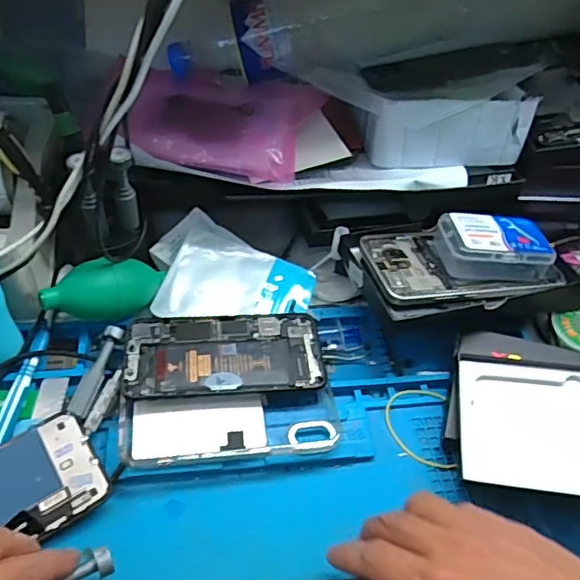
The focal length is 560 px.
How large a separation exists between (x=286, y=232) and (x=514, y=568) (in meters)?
0.349

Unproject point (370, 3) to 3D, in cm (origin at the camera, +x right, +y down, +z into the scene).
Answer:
(6.8, -24.1, 48.2)

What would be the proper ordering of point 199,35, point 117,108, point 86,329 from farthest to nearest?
point 199,35, point 86,329, point 117,108

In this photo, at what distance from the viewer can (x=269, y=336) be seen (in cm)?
44.5

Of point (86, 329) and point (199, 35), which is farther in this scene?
point (199, 35)

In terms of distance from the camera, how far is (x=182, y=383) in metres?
0.407

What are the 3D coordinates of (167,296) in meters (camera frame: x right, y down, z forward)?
(-0.101, 0.006, 0.467)

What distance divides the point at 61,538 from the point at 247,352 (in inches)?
6.88

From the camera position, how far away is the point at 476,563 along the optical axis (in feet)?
0.879

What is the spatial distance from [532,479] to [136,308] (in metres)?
0.314

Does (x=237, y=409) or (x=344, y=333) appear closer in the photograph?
(x=237, y=409)

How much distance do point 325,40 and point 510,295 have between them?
0.890 ft

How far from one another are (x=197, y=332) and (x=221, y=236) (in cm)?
9.9

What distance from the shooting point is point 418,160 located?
49.2 centimetres

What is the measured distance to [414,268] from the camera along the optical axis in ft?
1.479

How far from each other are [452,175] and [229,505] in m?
0.328

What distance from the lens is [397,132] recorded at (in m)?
0.474

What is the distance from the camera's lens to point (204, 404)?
406 millimetres

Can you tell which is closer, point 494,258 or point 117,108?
point 117,108

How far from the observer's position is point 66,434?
0.384 metres

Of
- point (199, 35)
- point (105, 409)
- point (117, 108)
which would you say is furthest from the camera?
point (199, 35)

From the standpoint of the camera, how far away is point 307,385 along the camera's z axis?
1.371 feet

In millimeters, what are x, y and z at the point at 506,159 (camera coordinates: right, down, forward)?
(193, -116, 508)
